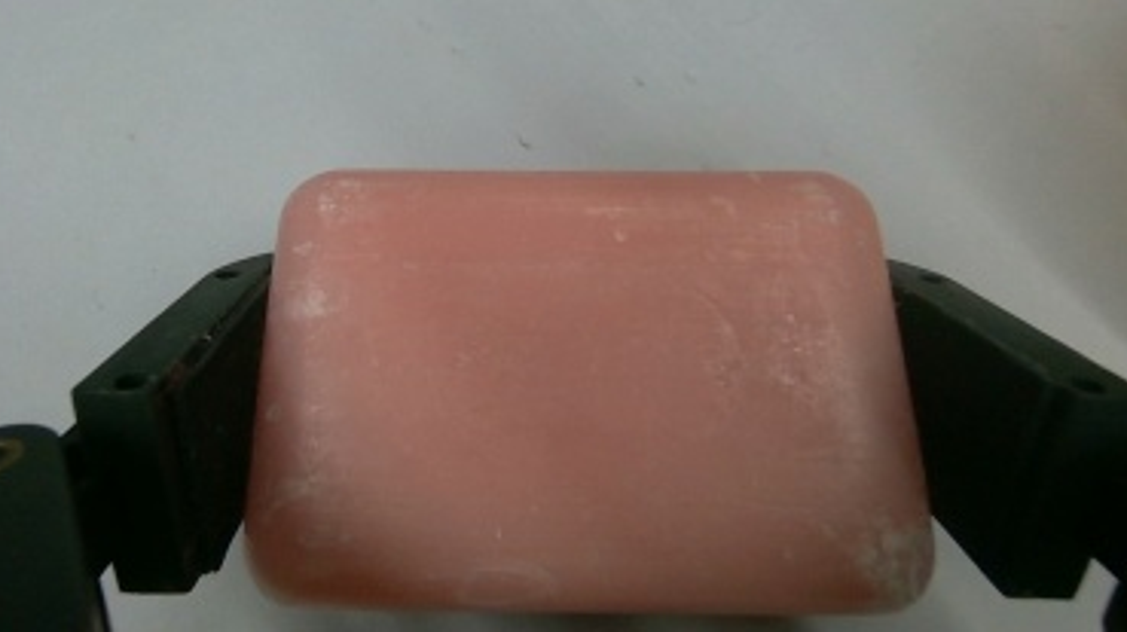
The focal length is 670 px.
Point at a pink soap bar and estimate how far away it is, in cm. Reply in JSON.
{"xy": [587, 410], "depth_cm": 7.2}
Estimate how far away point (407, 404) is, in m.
0.073
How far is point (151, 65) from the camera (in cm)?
13.3
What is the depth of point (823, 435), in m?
0.071
